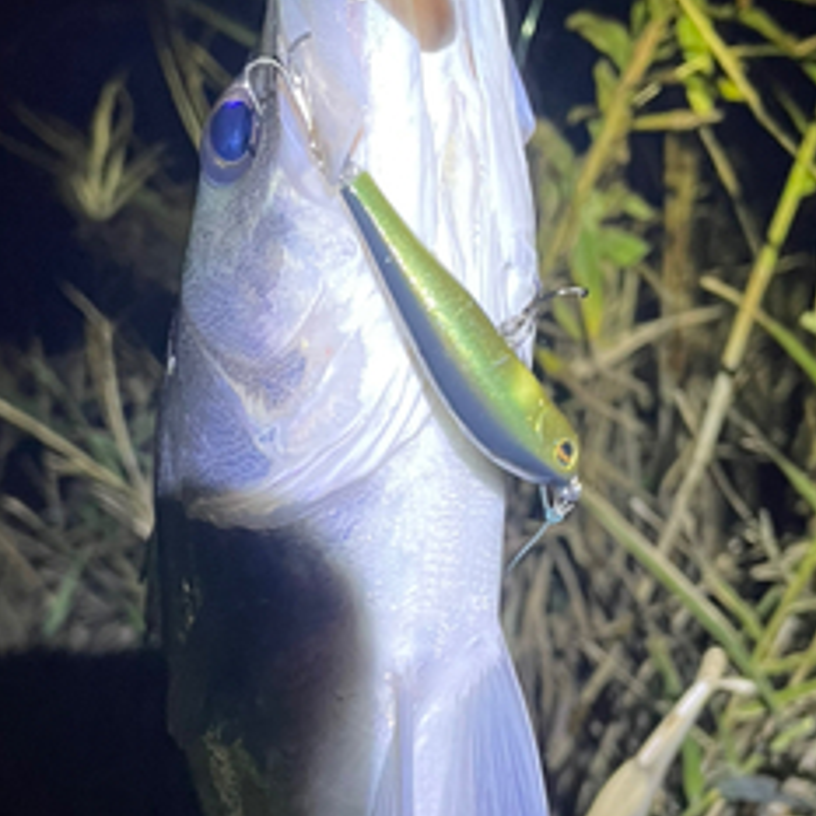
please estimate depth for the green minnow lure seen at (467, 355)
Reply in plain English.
That's 9.1 inches.

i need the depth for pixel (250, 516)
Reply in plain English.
That's 12.1 inches.

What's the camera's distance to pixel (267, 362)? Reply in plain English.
Estimated at 11.2 inches.

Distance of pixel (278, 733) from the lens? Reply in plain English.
It's 12.6 inches away.

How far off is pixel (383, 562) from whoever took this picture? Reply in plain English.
11.6 inches.

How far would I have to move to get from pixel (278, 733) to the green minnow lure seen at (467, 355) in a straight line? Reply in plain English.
Somewhere around 5.5 inches.

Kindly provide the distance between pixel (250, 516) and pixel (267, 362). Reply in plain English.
Just about 1.8 inches.

